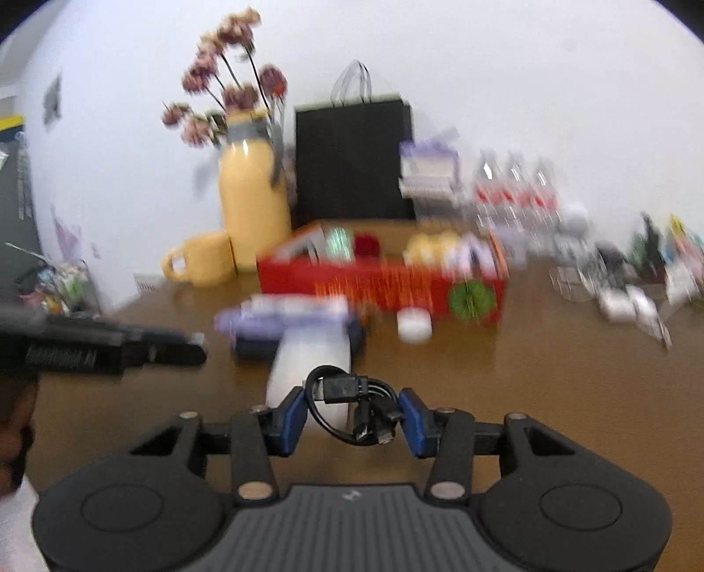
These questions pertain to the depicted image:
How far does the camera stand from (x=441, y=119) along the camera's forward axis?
23.99 inches

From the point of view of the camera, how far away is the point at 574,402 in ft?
0.815

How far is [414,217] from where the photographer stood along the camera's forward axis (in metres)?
0.633

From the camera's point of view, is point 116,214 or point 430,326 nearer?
point 430,326

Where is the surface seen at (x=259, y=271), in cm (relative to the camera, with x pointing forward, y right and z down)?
(44.2, -13.2, -6.2)

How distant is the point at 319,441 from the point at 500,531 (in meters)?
0.214

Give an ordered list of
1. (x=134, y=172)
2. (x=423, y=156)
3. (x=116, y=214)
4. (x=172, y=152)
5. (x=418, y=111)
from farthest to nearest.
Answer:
(x=116, y=214) > (x=134, y=172) > (x=172, y=152) > (x=418, y=111) > (x=423, y=156)

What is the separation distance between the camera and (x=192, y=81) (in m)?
0.538

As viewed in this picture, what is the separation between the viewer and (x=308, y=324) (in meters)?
0.318

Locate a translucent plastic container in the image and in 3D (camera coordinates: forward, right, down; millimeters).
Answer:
(312,352), at (282, -36, 32)

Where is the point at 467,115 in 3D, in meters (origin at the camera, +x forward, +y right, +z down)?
(0.584, 0.244, -0.436)

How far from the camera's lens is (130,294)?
1.308 m

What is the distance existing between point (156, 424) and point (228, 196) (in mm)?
454

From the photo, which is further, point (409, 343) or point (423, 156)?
point (423, 156)

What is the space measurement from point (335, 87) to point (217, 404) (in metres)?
0.730

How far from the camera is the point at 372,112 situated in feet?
1.845

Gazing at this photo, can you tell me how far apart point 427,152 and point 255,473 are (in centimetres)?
58.5

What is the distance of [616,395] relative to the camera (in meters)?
0.243

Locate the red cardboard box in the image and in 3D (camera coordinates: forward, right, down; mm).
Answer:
[382, 286], at (398, 34, -35)
